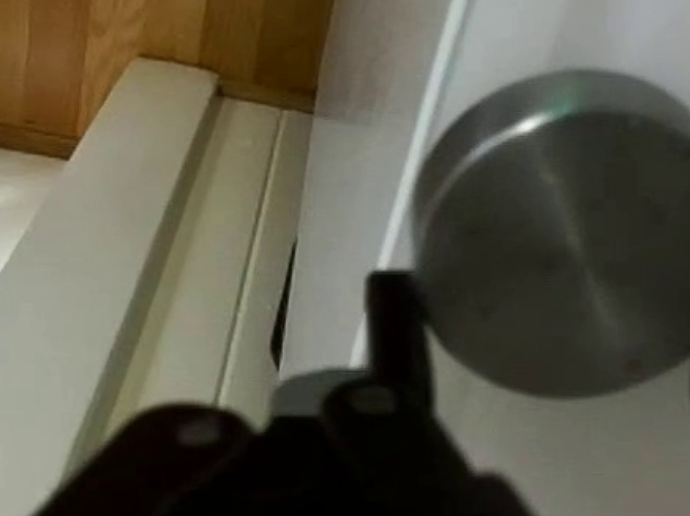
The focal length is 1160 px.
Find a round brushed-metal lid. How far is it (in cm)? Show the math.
Pixel: (580, 221)
Endpoints: (535, 77), (625, 386)
Size in pixels = √((625 − 535)² + (386 − 77)²) = 322 px
Actual size ≈ 4.4 cm
Depth = focal length × actual size / size in pixels = 1160 × 4.4 / 322 = 15.9 cm
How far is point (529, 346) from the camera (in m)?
0.16
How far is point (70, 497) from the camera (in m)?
0.11
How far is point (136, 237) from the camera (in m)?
0.82
